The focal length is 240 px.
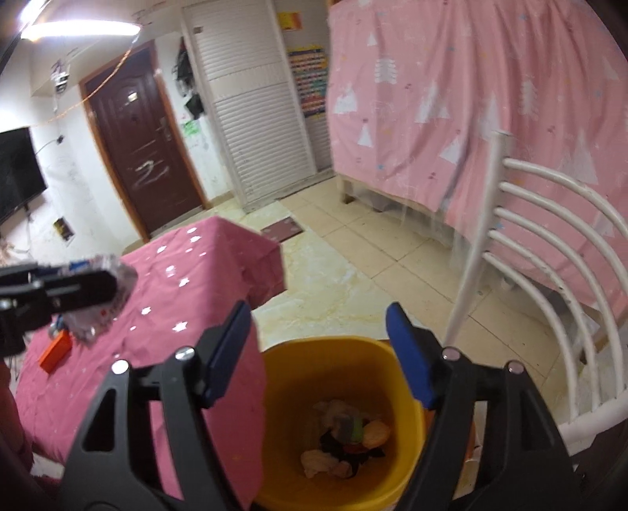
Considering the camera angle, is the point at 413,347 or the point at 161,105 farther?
the point at 161,105

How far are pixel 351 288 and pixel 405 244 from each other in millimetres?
433

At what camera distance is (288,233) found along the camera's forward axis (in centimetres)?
169.5

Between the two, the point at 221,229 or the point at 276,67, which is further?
the point at 276,67

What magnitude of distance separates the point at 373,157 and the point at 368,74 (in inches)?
19.84

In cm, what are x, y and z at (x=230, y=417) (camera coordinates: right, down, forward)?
(-7.1, 13.8, 15.3)

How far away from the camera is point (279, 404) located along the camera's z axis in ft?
1.093

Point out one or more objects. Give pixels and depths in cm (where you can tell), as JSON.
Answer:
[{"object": "wrapper", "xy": [92, 322]}, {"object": "white chair", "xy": [550, 275]}, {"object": "yellow bin", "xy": [337, 353], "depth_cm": 30.2}]

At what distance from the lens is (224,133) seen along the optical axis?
1.671 metres

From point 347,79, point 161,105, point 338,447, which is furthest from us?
point 161,105

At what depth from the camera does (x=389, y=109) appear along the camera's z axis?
1.102 metres

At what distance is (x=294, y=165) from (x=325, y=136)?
0.424 m

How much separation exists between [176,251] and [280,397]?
280 millimetres

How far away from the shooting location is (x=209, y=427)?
123mm

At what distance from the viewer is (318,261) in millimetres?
1392

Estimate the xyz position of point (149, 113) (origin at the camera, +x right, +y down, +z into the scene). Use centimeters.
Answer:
(-168.3, -134.7, 169.0)

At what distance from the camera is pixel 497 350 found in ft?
2.352

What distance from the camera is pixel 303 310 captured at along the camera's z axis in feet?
3.748
